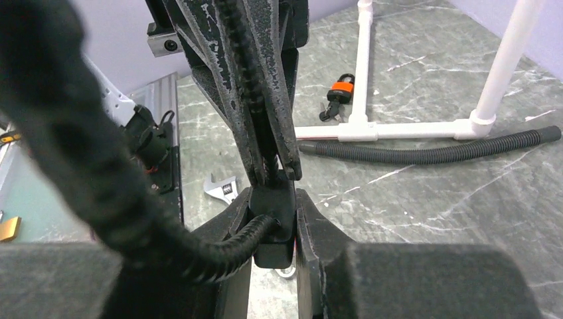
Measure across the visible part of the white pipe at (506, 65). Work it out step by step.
Actual size ≈ 2.6 cm
Endpoints: (494, 60), (515, 69)
Size in the image = sqrt((515 - 494)^2 + (69 - 60)^2) = 23 px
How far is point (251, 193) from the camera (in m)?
0.12
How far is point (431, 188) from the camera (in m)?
0.45
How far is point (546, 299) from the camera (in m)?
0.34
